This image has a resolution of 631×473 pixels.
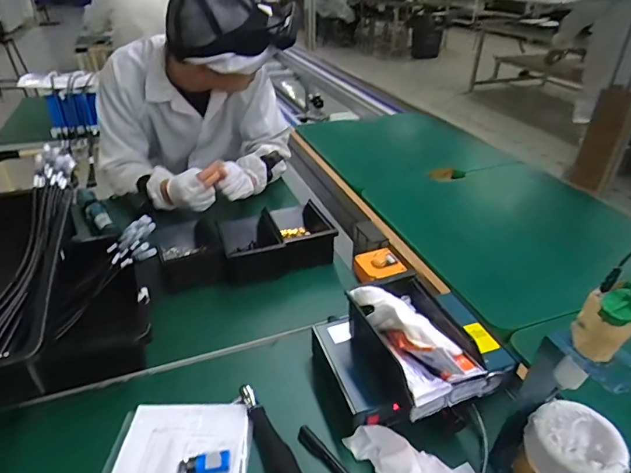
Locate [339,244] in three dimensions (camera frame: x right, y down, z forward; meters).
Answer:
(0.059, 0.019, 1.081)

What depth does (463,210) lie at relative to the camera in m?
1.552

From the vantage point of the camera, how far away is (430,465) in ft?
1.660

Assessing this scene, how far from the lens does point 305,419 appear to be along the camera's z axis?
55.5cm

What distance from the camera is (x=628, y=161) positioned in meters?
1.766

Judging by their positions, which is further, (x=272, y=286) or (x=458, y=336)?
(x=272, y=286)

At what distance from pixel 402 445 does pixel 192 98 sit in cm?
88.2

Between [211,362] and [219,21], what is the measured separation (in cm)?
62.7

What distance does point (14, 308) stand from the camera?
23.25 inches

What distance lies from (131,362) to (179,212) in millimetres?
534

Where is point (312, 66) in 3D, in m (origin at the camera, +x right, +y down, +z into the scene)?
(-0.018, -0.884, 2.275)

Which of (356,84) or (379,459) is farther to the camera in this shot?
(356,84)

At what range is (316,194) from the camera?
121.9cm

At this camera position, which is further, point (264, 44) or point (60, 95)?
point (60, 95)

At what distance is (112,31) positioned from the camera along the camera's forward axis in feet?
8.219

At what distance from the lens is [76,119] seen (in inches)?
53.83

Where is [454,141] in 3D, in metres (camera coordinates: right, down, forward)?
(0.467, -0.321, 1.476)

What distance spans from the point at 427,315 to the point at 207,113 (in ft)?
2.497

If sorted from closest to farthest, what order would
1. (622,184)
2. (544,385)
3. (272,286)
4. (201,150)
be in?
(544,385) → (272,286) → (201,150) → (622,184)

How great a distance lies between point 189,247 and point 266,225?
0.164m

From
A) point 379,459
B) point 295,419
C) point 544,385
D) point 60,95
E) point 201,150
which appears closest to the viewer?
point 544,385

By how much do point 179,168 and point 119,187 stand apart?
168 millimetres

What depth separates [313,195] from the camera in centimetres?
125.8
